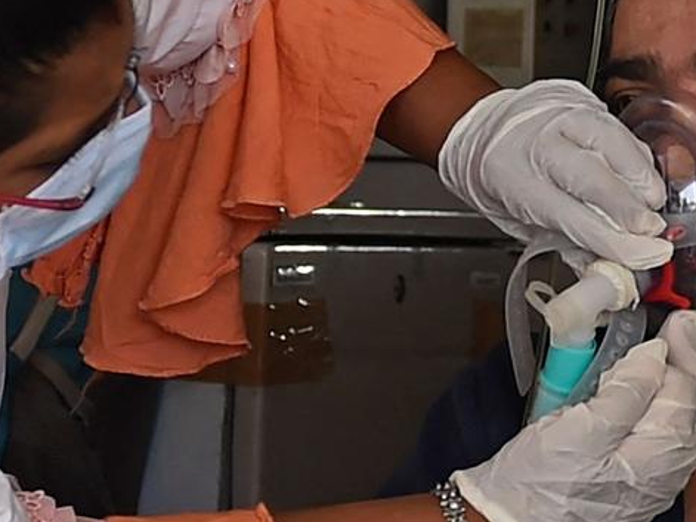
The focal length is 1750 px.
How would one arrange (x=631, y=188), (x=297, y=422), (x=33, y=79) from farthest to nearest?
(x=297, y=422)
(x=631, y=188)
(x=33, y=79)

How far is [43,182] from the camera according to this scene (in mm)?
1145

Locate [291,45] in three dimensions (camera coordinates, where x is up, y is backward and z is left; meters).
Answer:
(0.19, -1.55, 0.05)

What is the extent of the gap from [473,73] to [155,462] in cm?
85

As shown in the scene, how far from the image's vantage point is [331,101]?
61.1 inches

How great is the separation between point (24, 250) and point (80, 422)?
3.02 ft

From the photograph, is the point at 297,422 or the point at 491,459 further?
the point at 297,422

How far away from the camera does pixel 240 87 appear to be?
155 cm

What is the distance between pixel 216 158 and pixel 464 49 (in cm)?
132

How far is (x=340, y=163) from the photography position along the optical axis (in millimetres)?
1563

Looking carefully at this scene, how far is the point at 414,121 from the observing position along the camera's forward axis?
5.18 feet

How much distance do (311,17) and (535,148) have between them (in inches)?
9.8

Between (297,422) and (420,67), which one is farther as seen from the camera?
(297,422)

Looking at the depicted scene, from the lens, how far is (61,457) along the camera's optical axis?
6.67 feet

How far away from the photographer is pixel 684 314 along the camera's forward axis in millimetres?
1386

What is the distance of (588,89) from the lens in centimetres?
156

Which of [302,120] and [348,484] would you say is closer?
[302,120]

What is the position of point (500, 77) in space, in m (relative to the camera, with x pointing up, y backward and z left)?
(0.29, -2.75, -0.24)

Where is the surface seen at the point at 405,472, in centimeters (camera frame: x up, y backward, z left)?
(-20, -168, -6)

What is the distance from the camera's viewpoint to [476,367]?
1649 millimetres

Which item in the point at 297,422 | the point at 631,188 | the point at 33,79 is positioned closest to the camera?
the point at 33,79

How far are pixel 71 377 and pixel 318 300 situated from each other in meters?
0.33

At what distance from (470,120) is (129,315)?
38 cm
